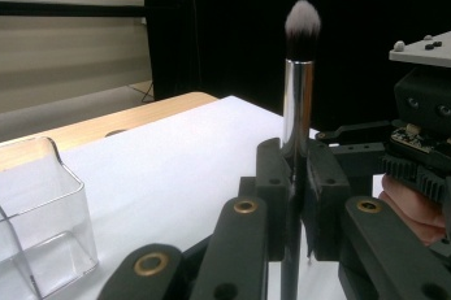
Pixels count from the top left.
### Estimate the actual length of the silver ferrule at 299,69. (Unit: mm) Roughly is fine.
31

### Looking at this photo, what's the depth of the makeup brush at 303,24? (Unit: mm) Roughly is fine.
74

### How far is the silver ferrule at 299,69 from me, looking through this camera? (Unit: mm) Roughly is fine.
78

